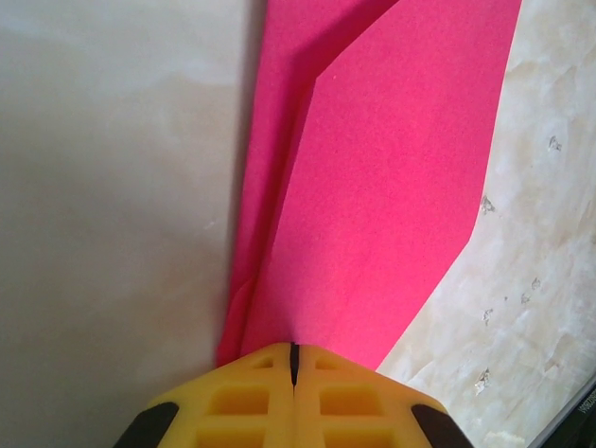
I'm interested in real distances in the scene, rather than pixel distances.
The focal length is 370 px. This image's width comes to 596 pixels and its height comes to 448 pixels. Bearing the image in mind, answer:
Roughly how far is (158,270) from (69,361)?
21 millimetres

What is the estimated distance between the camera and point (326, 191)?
0.087m

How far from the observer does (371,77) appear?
8.7cm

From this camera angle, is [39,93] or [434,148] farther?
[434,148]

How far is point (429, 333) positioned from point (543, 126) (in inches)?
3.70

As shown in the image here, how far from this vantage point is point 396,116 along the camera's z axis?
9.5cm

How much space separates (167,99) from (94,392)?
0.180 ft

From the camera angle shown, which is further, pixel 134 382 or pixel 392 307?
pixel 392 307

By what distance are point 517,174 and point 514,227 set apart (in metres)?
0.024

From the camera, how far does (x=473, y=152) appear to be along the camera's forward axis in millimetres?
121

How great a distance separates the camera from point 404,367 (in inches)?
5.21

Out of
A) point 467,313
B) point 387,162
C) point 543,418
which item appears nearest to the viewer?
point 387,162

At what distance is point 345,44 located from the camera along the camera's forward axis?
8.0 cm

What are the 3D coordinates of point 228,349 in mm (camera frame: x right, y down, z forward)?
(-16, 28, 83)

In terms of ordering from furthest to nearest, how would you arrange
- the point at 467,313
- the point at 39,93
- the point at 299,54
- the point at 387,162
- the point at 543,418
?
1. the point at 543,418
2. the point at 467,313
3. the point at 387,162
4. the point at 299,54
5. the point at 39,93

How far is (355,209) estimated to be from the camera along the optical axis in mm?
94

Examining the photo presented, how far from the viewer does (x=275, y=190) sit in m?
0.080

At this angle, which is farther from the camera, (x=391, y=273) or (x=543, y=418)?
(x=543, y=418)

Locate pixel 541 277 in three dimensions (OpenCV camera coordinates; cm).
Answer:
(12.6, 2.8, 19.2)

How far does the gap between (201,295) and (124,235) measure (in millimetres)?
20

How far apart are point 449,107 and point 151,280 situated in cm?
9.2

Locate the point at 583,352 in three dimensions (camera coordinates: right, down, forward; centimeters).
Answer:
(22.4, 10.1, 29.1)

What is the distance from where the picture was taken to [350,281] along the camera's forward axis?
3.94 inches
